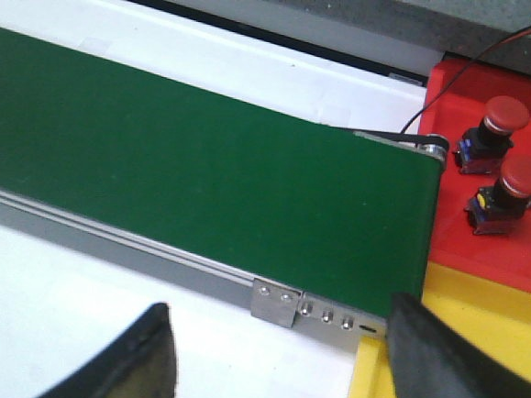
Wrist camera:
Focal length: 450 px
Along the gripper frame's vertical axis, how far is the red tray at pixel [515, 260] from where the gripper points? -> 0.11m down
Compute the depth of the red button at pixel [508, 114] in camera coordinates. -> 0.39m
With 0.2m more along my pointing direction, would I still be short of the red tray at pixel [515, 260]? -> yes
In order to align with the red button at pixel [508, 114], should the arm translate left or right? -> right
